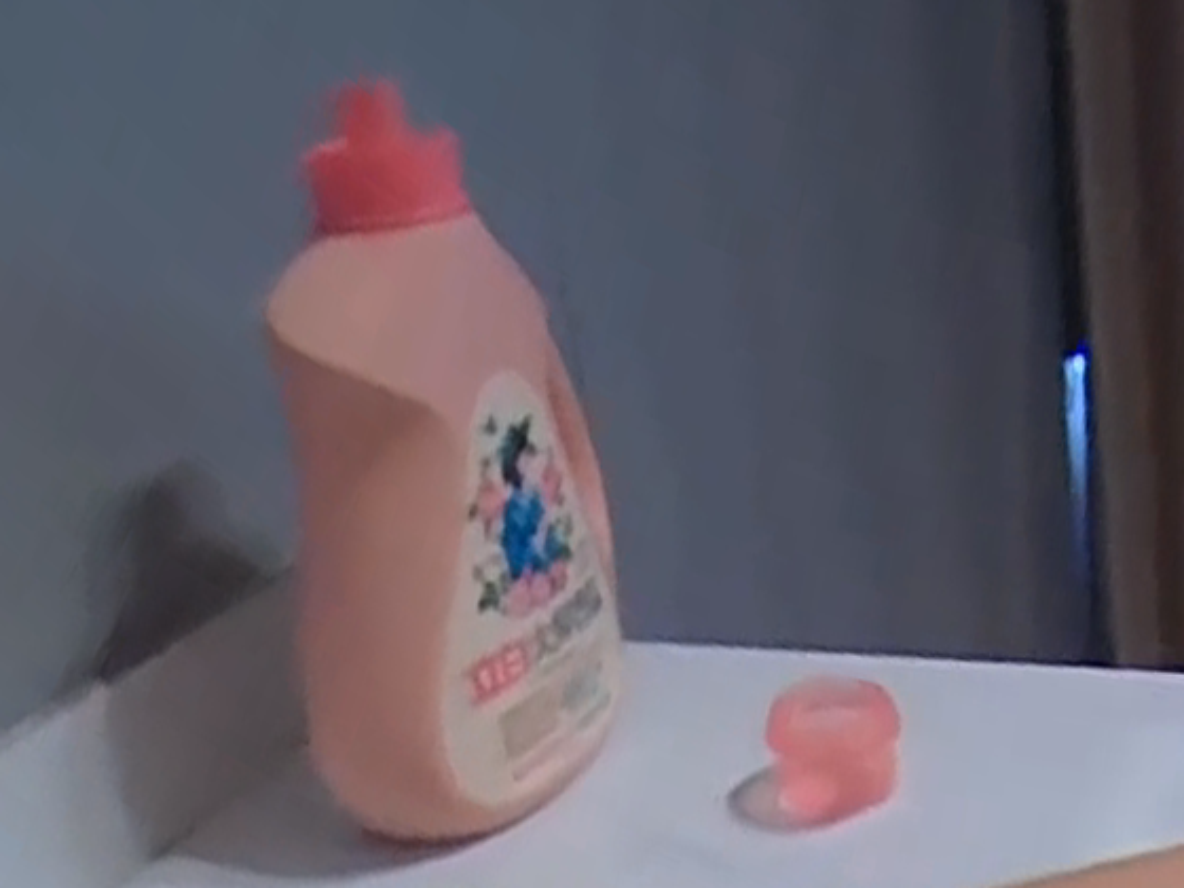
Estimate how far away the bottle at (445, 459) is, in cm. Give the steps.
Edges: (383, 80), (455, 838)
True span ≈ 24.8 cm
Span in pixels = sqrt((455 - 383)^2 + (838 - 80)^2) = 761 px
Focal length ≈ 1590 px
Depth = focal length * true span / span in pixels = 1590 * 24.8 / 761 = 51.8 cm
